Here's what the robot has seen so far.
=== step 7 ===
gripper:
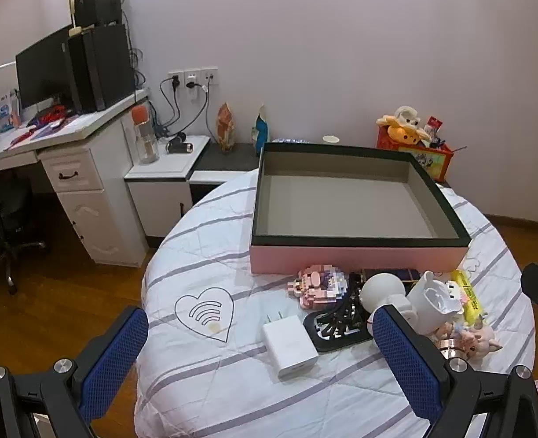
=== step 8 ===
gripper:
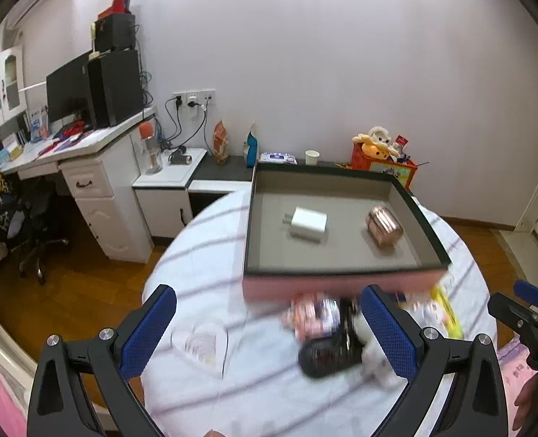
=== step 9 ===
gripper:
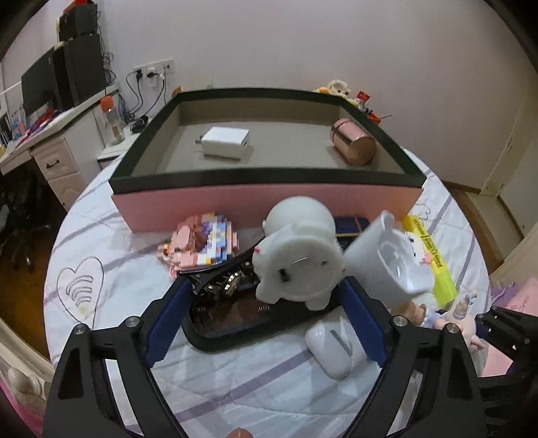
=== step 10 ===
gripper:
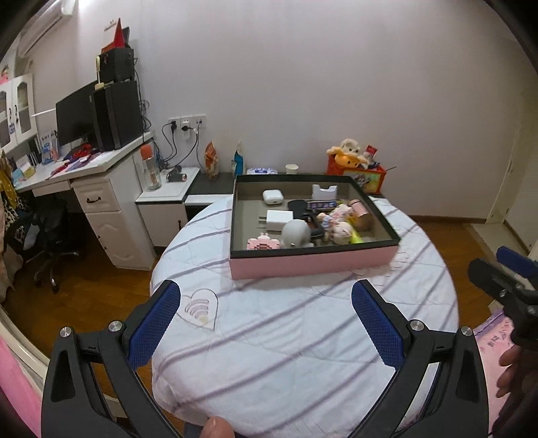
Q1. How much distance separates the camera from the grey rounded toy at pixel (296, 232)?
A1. 30.5cm.

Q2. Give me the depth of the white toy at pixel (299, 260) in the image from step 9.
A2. 9.8cm.

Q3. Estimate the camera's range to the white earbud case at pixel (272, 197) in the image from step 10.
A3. 45.6cm.

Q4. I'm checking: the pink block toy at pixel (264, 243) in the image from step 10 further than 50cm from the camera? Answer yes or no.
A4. No.

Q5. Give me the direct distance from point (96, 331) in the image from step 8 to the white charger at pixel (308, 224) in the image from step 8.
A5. 118.1cm.

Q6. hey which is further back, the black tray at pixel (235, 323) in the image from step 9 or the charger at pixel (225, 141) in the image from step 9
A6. The charger.

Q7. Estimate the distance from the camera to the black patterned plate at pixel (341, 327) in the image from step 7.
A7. 24.7cm.

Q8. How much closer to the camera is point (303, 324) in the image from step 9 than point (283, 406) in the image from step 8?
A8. 3.2cm.

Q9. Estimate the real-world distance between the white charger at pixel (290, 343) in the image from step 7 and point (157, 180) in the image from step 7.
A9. 99.5cm.

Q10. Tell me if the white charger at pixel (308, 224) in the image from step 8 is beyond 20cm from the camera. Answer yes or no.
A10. Yes.

